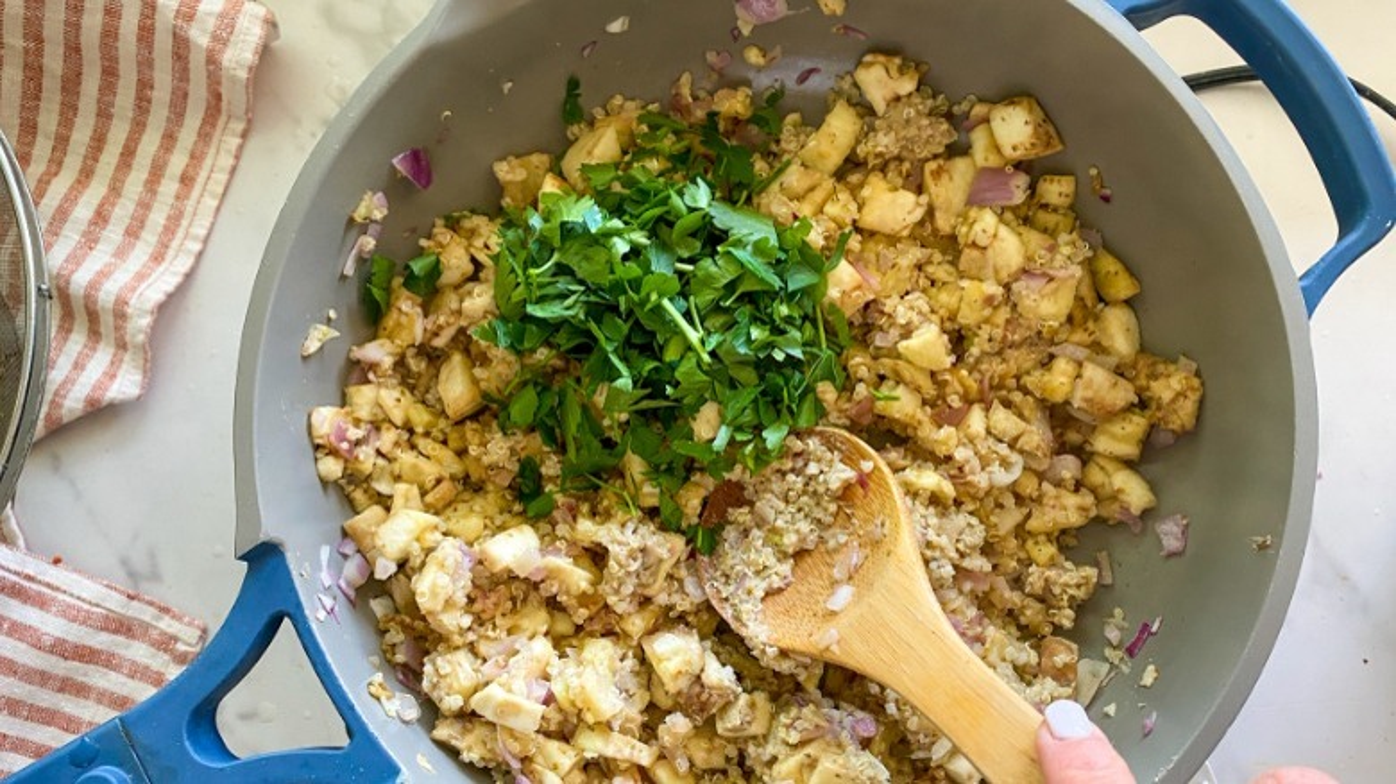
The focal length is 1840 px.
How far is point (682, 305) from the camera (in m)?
0.49
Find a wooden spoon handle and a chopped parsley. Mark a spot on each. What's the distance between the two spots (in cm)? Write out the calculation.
Wooden spoon handle: at (951, 684), depth ≈ 47.6 cm
Chopped parsley: at (661, 330), depth ≈ 49.0 cm
Difference across the image ≈ 11.9 cm
Depth difference = 49.0 − 47.6 = 1.4 cm
Distance = √(difference across the image² + depth difference²) = √(11.9² + 1.4²) = 12.0 cm
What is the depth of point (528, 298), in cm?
49.3
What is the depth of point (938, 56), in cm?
51.2
